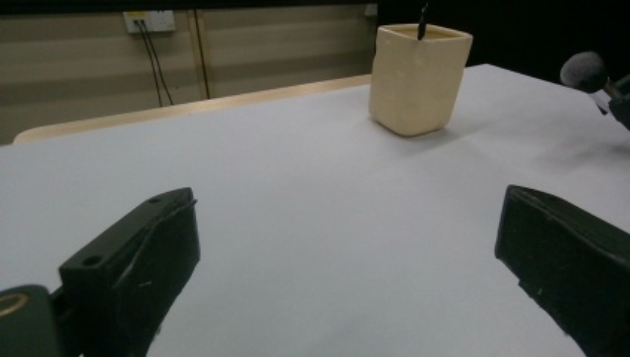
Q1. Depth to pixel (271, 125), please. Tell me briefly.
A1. 0.390 meters or so.

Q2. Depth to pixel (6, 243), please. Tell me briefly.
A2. 0.224 meters or so.

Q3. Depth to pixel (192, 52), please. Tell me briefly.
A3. 1.368 meters or so.

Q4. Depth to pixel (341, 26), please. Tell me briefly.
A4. 1.691 meters or so.

